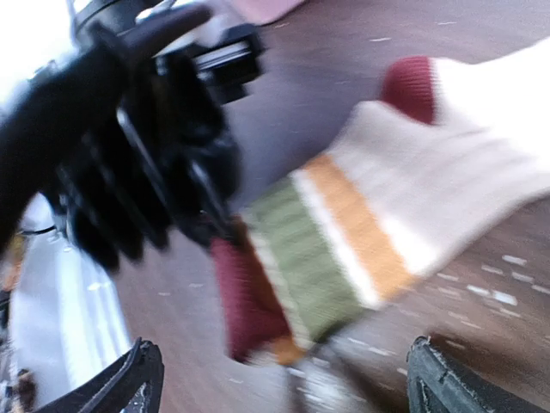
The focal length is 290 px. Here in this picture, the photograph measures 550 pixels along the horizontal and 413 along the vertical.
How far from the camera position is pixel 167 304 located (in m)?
0.18

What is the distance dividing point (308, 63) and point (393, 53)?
6.6 centimetres

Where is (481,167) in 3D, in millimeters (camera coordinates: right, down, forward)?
(86, -16, 103)

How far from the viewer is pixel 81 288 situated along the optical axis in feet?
0.92

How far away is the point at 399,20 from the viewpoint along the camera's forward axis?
163 millimetres

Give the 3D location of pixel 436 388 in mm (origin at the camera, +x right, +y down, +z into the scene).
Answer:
(49, 57, 69)

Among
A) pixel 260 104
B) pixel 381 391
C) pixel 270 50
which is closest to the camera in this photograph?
pixel 381 391

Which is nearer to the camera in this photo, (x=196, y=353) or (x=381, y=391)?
(x=381, y=391)

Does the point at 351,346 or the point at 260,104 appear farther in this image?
the point at 260,104

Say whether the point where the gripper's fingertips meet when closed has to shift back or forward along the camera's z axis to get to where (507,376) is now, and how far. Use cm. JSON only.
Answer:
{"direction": "back", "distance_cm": 2.3}

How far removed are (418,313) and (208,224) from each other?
0.324 feet

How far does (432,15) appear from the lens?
0.487 ft

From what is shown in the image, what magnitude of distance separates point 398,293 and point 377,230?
29mm

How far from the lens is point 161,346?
6.70 inches

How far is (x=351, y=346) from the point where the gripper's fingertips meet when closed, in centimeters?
3.2

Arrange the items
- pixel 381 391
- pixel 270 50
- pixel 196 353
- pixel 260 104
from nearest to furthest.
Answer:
pixel 381 391 → pixel 196 353 → pixel 260 104 → pixel 270 50

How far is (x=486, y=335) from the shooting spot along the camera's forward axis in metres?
0.08

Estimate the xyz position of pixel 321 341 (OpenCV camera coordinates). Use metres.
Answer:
(0.018, 0.059, 0.116)

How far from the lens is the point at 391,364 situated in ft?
0.32

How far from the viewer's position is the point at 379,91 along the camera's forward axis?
14.9cm

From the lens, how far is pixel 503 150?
9.8 cm

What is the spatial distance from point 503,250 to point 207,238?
130 millimetres

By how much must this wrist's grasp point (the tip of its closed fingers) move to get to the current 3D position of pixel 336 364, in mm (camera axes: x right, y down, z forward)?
(22, 12, 16)

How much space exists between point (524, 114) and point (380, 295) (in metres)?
0.10

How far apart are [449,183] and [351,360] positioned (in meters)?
0.08

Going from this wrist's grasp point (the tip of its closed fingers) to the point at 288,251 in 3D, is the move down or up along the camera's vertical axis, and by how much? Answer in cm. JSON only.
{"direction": "up", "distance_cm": 3.2}

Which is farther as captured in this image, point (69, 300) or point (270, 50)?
point (69, 300)
